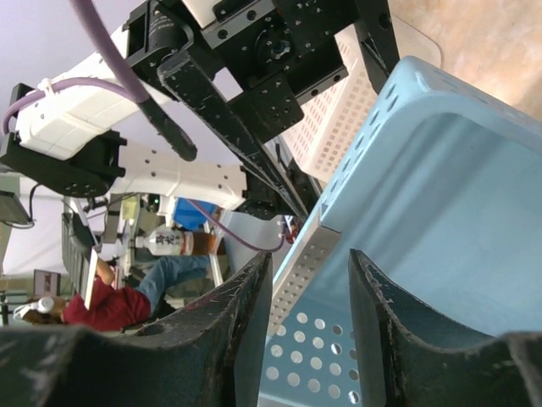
(1) Teleop check — nudging the hand 19 centimetres forward, would it still be short of the white basket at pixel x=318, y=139? Answer in JSON.
Solution: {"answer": true}
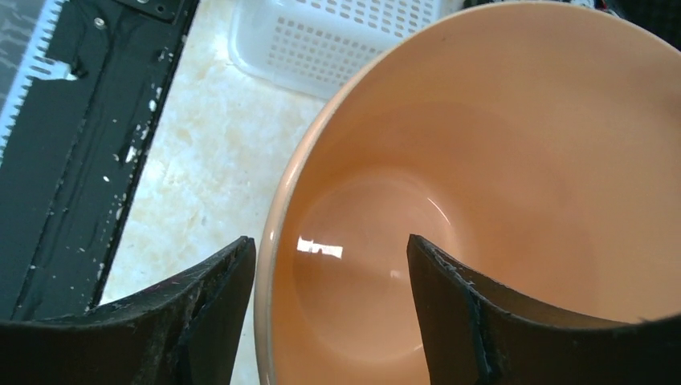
(2) Teleop check — nudging the hand 10 centimetres forward, would it still be short of the white basket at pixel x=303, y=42? Answer in JSON.
Solution: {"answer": true}
